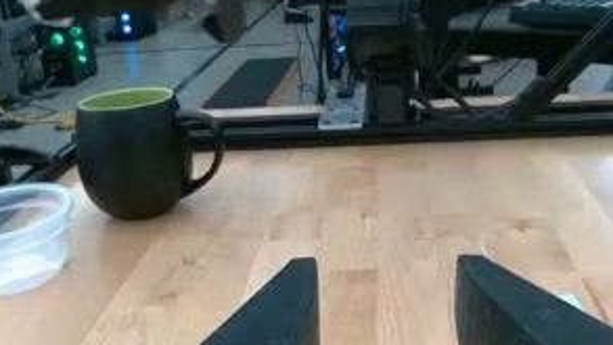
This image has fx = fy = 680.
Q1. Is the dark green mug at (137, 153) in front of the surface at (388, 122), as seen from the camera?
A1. yes

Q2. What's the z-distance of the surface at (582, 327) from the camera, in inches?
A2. roughly 3.0 in

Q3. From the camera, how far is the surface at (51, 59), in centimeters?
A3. roughly 430.4 cm

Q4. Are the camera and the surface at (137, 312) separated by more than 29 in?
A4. no

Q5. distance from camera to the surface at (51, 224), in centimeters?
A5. roughly 51.2 cm

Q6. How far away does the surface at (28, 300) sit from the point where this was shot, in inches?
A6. roughly 19.6 in

